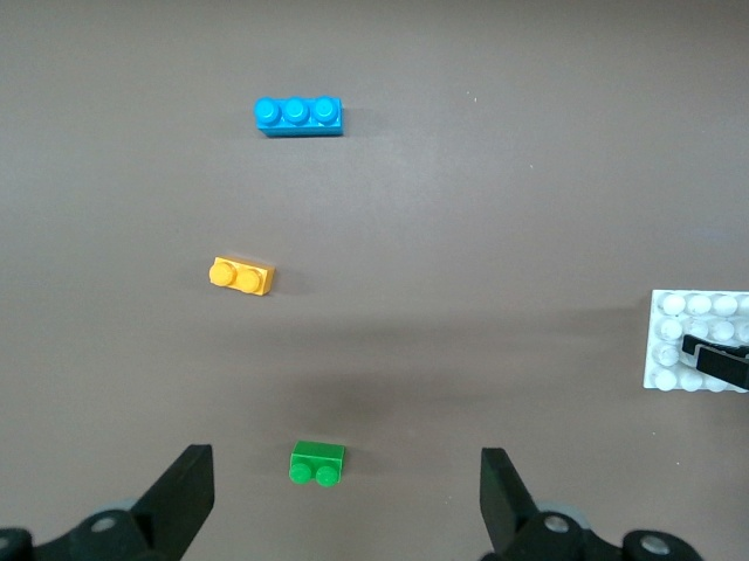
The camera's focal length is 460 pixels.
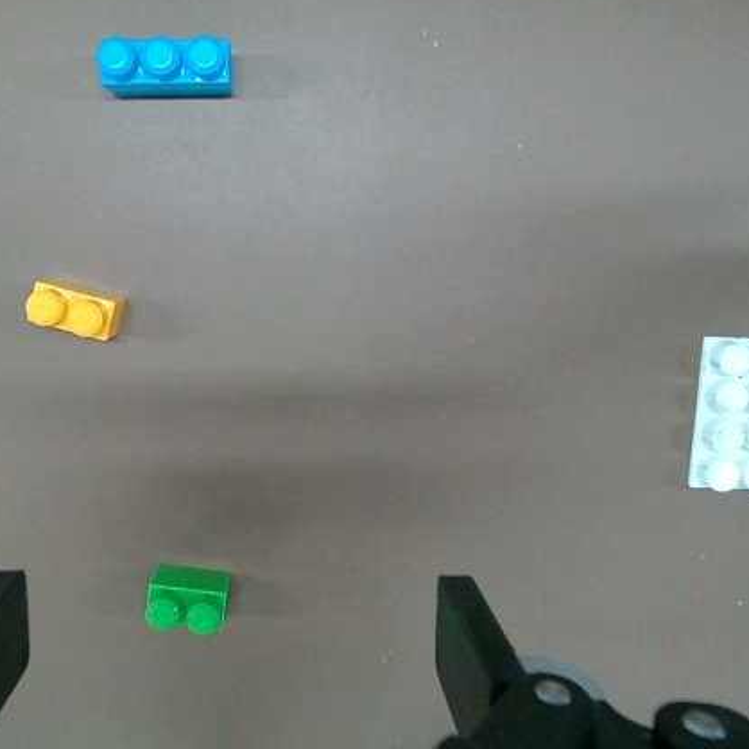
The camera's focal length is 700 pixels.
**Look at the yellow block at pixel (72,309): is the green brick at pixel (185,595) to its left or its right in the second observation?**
right

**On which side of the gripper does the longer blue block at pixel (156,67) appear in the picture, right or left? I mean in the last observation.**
left

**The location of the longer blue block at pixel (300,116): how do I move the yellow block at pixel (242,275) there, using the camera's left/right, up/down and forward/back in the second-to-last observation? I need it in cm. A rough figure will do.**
right by 7, up by 17 and back by 2

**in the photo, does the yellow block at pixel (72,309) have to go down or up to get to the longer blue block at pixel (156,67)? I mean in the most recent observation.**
up

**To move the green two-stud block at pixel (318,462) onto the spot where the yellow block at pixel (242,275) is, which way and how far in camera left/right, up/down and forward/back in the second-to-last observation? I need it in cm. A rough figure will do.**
left by 8, up by 23 and back by 3

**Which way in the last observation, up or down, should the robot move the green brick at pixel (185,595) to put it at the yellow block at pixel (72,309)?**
up

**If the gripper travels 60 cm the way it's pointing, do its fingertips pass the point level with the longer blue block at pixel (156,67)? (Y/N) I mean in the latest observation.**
Y

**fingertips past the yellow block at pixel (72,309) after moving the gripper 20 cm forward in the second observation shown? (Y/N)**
N

